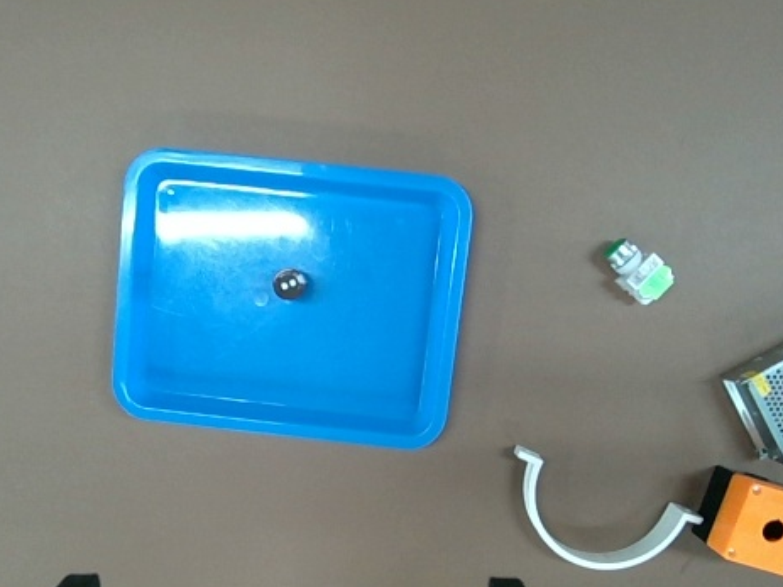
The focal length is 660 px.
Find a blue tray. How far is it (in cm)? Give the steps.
Pixel: (225, 342)
Edge pixels: (118, 279), (459, 316)
Apparent span = sqrt((459 - 118)**2 + (316 - 279)**2) = 343 px
Physical span ~ 33.3 cm
Distance from the camera = focal length * physical span / apparent span = 660 * 33.3 / 343 = 64.1 cm
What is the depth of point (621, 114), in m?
0.626
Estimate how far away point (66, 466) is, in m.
0.694
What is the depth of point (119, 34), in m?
0.634
